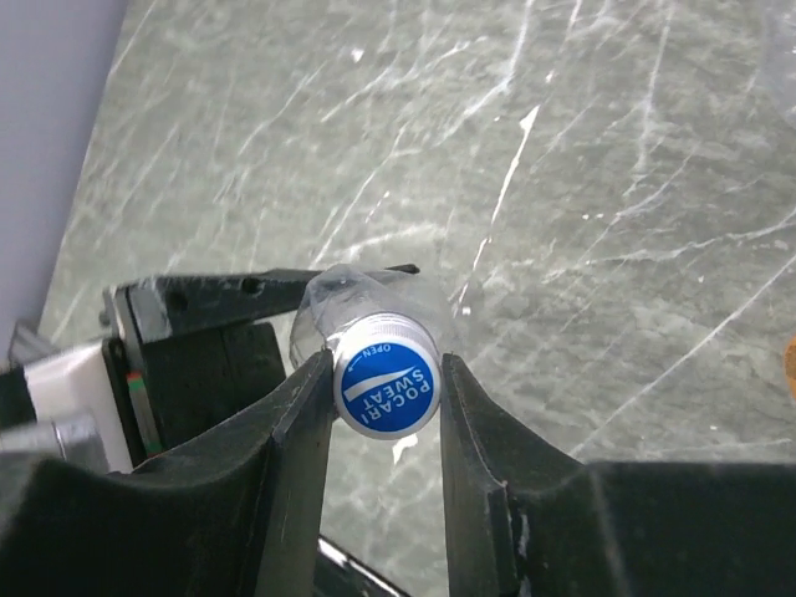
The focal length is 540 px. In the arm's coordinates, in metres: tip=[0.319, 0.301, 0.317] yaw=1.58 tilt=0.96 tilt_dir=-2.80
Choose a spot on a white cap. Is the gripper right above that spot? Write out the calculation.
White cap: at (387, 355)
Where the gripper would land: (569, 325)
Gap right in the picture ~ 0.010 m, after correcting for the viewing angle (in raw pixels, the point is left of the landing spot)
Gap up in the picture ~ 0.004 m
Picture right, in the arm's axes = (cos(yaw), sin(yaw)) = (cos(1.58), sin(1.58)) = (-0.009, 1.000)
Picture up, in the arm's axes = (-sin(yaw), cos(yaw)) = (-1.000, -0.009)
Move = gap right * picture right + gap up * picture up = 0.010 * (-0.009, 1.000) + 0.004 * (-1.000, -0.009) = (-0.004, 0.010) m
Goal = tip + move = (0.319, 0.301) + (-0.004, 0.010) = (0.315, 0.311) m
Distance to move = sqrt((-0.004)**2 + 0.010**2) = 0.011 m
Lined up (within 0.02 m)? 0.011 < 0.02, so yes
